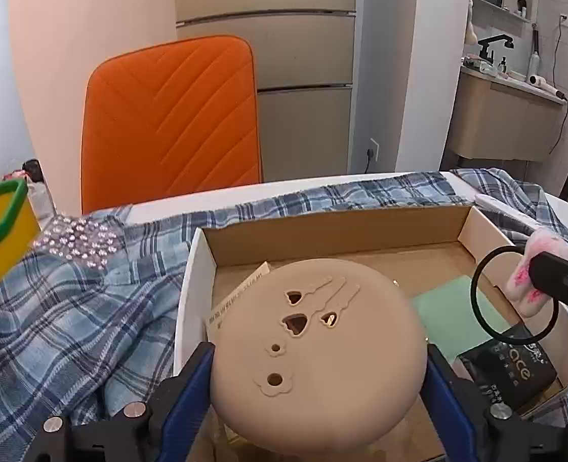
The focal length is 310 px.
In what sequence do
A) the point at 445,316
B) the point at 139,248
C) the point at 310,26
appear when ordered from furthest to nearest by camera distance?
1. the point at 310,26
2. the point at 139,248
3. the point at 445,316

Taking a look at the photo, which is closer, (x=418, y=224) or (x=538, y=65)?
(x=418, y=224)

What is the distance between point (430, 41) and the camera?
0.892 meters

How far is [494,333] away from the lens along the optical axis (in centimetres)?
14.8

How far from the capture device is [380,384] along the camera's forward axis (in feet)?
0.270

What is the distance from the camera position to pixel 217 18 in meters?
0.711

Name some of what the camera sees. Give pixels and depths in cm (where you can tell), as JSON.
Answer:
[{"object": "orange chair", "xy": [174, 118], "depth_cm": 47.8}, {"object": "black elastic ring", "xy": [483, 301]}, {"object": "blue plaid shirt", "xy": [37, 331]}, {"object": "round beige soft cushion", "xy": [341, 382], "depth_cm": 8.6}, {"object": "shallow cardboard box", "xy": [195, 291], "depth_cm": 18.7}, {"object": "green sheet", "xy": [447, 316], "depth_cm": 18.5}]

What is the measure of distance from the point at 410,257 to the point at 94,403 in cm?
26.3

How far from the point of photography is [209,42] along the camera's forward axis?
42.7 cm

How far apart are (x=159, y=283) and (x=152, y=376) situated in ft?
0.247

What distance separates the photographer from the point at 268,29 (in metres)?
0.757

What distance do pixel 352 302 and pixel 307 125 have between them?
0.930m

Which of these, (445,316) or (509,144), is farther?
(509,144)

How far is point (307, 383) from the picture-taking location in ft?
0.290

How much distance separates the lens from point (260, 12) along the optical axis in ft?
2.373

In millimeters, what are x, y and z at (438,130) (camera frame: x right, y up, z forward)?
(623, 431, 1126)

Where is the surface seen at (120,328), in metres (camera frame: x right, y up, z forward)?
(-0.113, -0.062, 0.183)

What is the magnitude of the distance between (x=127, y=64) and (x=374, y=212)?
1.640ft
